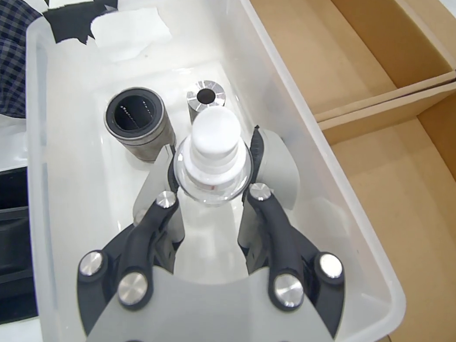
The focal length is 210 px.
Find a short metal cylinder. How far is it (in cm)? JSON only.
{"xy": [137, 118], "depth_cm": 20.7}
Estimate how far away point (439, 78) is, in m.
0.198
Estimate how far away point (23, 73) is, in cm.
46.0
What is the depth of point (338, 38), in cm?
29.8
